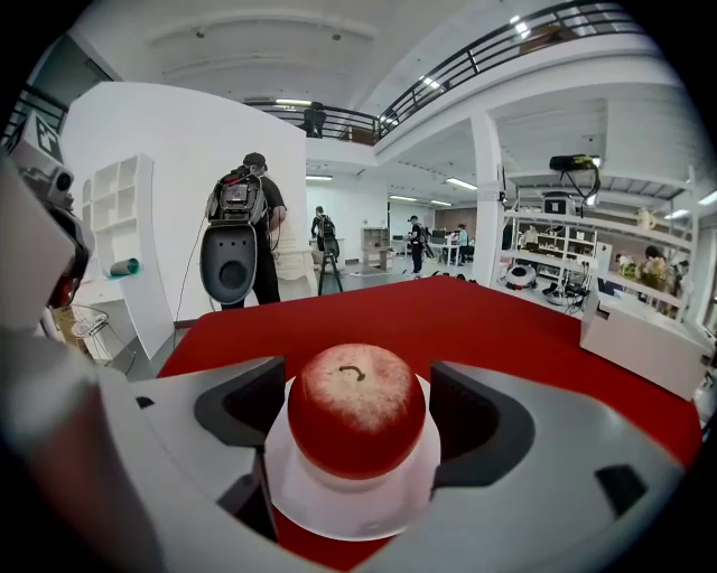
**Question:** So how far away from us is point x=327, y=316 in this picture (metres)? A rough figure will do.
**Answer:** 0.30 m

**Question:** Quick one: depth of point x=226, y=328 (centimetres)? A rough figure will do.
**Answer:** 25 cm

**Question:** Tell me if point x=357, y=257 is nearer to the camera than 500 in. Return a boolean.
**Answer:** true

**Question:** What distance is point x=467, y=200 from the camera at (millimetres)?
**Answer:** 5275 mm

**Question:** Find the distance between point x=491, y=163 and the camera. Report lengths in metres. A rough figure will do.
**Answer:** 1.33 m

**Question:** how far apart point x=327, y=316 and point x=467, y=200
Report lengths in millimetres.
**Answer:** 7158 mm

